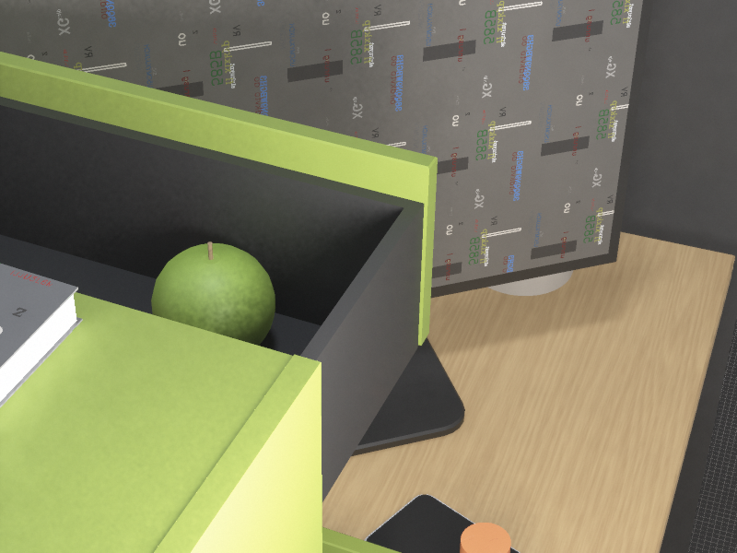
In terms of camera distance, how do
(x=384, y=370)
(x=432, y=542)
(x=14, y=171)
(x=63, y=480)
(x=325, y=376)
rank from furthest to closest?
(x=432, y=542), (x=14, y=171), (x=384, y=370), (x=325, y=376), (x=63, y=480)

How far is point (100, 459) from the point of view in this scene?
0.598m

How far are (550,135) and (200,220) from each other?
393 millimetres

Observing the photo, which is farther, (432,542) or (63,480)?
(432,542)

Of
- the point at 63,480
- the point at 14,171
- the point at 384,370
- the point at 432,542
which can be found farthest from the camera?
the point at 432,542

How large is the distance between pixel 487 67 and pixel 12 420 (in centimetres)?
58.7

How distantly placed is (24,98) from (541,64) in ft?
1.357

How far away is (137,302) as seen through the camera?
0.886 metres

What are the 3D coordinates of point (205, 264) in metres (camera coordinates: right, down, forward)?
(-0.086, -0.006, 0.813)

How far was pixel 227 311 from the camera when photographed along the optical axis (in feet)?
2.640

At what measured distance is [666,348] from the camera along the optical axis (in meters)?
1.302

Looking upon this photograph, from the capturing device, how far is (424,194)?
2.617 feet

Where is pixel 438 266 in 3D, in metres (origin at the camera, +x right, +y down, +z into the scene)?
(0.055, -0.008, 1.212)

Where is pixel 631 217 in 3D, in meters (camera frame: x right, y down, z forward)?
(0.262, -0.058, 1.527)

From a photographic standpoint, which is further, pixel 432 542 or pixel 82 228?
pixel 432 542

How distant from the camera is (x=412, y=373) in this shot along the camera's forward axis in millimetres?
1258

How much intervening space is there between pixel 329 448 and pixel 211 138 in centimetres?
19.0

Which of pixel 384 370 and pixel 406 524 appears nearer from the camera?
pixel 384 370

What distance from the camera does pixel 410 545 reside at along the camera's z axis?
3.650ft

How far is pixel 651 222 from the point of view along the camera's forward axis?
1522mm

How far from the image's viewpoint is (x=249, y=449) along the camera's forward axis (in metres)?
0.602

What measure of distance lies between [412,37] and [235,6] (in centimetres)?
13.3

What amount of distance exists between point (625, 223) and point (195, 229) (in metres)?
0.755
